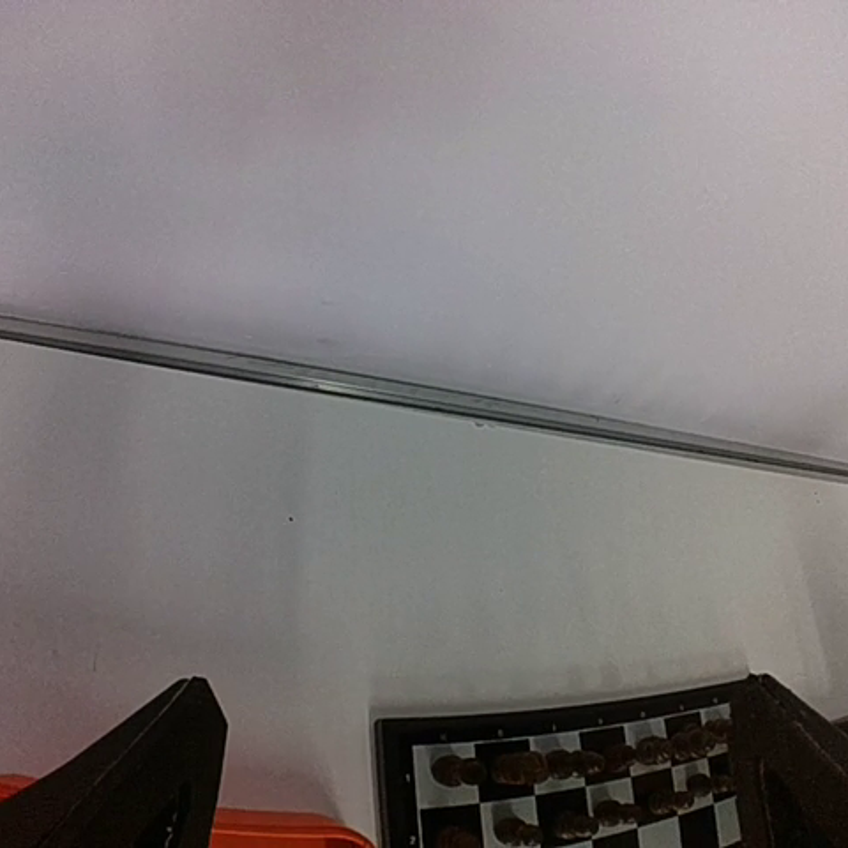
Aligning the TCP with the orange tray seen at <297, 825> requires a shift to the left.
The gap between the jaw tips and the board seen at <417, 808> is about 20.6 cm.
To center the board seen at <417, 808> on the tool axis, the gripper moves 2.7 cm left and 18.8 cm down.
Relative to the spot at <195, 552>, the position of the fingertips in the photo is lower.
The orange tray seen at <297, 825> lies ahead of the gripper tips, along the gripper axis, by 4.2 cm.
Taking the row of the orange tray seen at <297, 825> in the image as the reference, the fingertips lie above it.
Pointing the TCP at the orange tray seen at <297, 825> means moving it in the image down.
